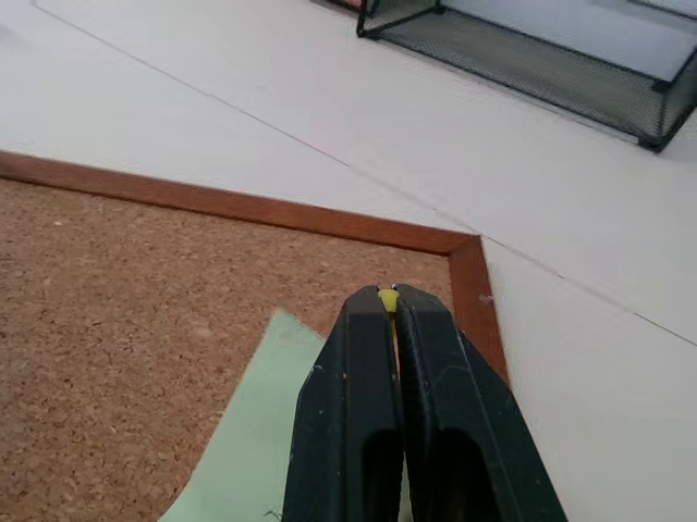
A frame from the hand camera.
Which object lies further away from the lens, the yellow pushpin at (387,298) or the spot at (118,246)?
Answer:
The spot at (118,246) is farther.
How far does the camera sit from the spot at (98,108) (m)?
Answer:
0.266 metres or so.
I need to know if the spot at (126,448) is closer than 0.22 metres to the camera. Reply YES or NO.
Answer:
YES
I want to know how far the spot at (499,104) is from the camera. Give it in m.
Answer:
That's 0.367 metres.
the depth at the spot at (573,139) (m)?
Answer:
It's roughly 0.340 metres from the lens.
